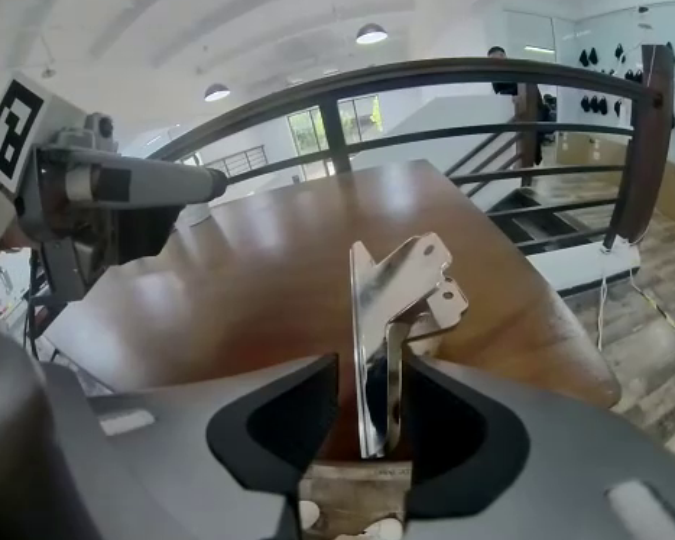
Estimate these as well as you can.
What's the camera depth reading for pixel (402, 270)? No need to be exact. -> About 128 millimeters
Am I right that the clip seen at (389, 307) is closer to the camera than the dark railing seen at (492, 81), or not? Reply YES or NO. -> YES
Which is farther from the spot the photo was taken from, pixel (483, 70) or pixel (403, 157)? -> Pixel (403, 157)
I'd like the distance from the camera to pixel (521, 204). No need to be exact. -> About 1659 millimeters
Is pixel (227, 129) less than 1300 millimeters out from the lens? Reply YES or NO. -> YES
In three-dimensional space, how far apart are pixel (521, 204) and the clip seen at (389, 307)? No need to be exact. -> About 2444 millimeters
Could you estimate how far pixel (434, 259) is from the camera? No need to be exact. -> About 119 millimeters
please estimate depth for pixel (430, 186)
No need to be exact. -> About 335 millimeters
